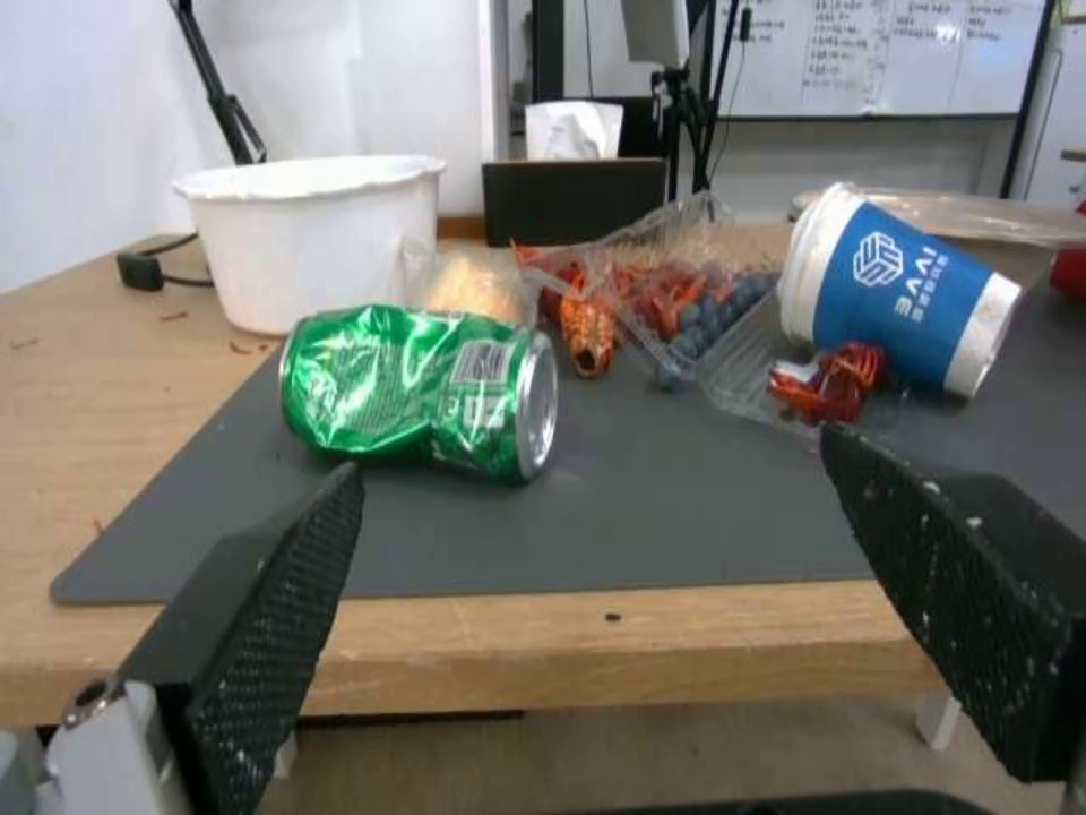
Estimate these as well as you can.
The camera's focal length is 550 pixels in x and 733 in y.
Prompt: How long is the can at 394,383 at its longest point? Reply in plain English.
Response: Looks like 14.5cm.

